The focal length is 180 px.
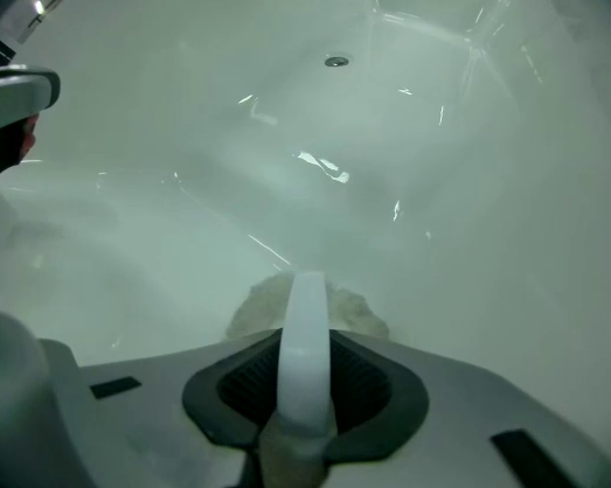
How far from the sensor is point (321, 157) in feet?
0.978

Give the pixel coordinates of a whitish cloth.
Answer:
(249, 309)

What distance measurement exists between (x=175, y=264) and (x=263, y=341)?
28.0 cm

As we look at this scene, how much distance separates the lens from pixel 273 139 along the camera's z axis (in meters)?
0.329

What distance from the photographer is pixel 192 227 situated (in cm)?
29.1

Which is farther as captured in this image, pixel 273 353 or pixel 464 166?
pixel 464 166

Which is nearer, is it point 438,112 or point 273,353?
point 273,353

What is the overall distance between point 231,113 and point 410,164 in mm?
395

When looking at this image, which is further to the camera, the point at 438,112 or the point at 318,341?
the point at 438,112

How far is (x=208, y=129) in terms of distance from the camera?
32.5cm

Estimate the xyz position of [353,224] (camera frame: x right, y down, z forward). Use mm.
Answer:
(72, -29, 258)

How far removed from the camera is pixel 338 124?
12.14 inches

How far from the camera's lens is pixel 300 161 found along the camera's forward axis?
0.304 metres

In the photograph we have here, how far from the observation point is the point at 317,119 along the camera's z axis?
1.056 feet

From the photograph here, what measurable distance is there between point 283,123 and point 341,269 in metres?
0.324

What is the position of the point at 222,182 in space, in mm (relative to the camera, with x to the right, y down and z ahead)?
(-160, -117, 314)

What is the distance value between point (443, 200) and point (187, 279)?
1.465 ft

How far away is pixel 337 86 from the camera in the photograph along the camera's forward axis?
0.337m
